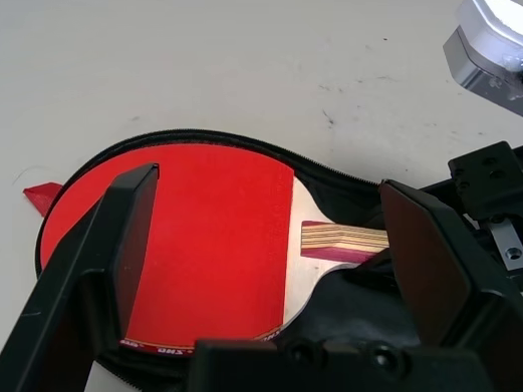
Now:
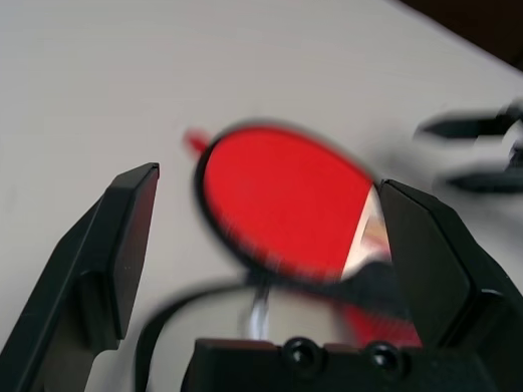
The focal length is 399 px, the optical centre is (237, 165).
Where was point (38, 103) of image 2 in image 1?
out of view
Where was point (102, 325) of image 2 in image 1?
on the gripper
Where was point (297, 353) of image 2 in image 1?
on the gripper
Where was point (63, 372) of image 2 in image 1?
on the gripper
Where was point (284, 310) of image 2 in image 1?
out of view
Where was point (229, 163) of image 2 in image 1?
hidden
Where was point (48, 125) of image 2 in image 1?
out of view
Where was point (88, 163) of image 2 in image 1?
out of view
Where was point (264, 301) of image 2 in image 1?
out of view
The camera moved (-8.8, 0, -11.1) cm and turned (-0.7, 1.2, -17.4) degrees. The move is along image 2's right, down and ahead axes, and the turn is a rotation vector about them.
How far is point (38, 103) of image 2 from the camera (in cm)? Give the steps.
Same point in image 1: out of view, so can't triangulate
Depth ≈ 34.4 cm
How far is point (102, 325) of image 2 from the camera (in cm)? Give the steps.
Same point in image 1: it moves with the camera, so can't triangulate
Depth ≈ 8.6 cm
